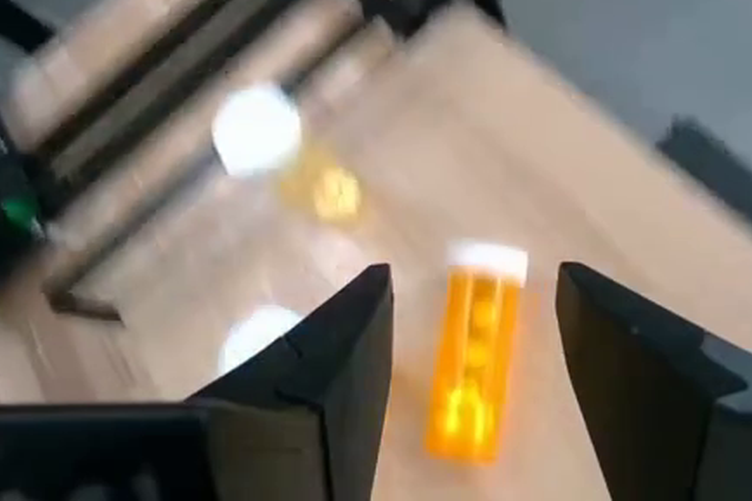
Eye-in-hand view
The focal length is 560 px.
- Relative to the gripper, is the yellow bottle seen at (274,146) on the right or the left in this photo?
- left
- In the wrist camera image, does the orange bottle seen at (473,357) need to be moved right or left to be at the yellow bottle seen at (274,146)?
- left
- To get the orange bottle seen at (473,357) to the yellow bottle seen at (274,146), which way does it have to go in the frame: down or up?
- up
